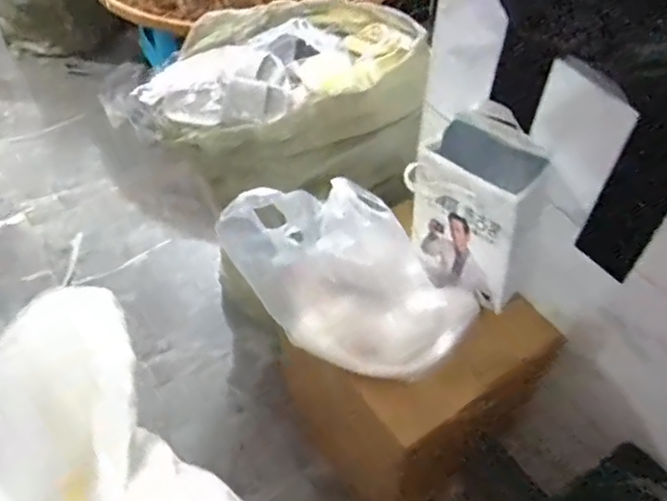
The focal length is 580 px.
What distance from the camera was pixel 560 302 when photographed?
1.163 m

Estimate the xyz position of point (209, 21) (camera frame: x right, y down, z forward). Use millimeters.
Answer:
(-345, -634, 1617)

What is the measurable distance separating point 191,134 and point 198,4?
50.27 inches

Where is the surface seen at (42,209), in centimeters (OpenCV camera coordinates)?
(-125.6, -17.7, 251.2)

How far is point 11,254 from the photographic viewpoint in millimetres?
2144

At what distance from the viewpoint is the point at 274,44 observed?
144.0cm

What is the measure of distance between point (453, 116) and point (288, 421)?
1.032 meters

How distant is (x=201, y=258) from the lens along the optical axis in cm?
218.3

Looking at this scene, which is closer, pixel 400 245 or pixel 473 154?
pixel 400 245

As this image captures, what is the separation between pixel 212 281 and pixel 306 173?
0.858 m

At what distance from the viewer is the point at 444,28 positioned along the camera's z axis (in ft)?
3.625

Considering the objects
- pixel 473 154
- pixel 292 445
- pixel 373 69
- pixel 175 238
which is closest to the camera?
pixel 473 154

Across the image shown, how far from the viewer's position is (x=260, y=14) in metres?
1.665

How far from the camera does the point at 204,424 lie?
1690 mm

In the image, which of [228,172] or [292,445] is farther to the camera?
[292,445]

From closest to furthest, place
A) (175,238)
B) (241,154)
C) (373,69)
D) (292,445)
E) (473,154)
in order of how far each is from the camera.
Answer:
(473,154) → (241,154) → (373,69) → (292,445) → (175,238)

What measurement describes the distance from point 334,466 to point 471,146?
1.100 metres

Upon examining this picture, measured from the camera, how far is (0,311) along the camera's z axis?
2109mm

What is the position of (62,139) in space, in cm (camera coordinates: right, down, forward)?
(-118.1, -48.5, 254.0)

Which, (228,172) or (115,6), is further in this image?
(115,6)

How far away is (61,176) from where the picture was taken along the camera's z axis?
8.368 ft

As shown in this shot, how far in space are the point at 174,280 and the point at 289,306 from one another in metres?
1.125

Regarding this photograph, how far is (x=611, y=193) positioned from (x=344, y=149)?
0.659m
